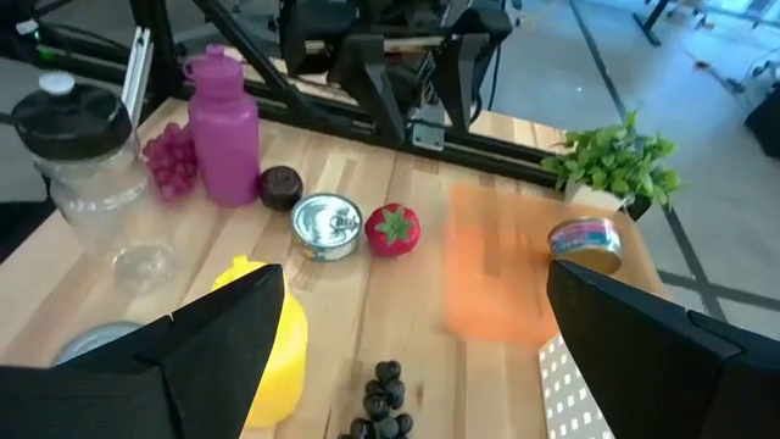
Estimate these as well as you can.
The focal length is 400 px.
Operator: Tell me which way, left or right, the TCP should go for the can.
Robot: left
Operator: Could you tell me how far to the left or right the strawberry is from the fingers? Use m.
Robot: 0.005 meters left
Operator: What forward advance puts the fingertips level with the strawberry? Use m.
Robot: about 0.328 meters
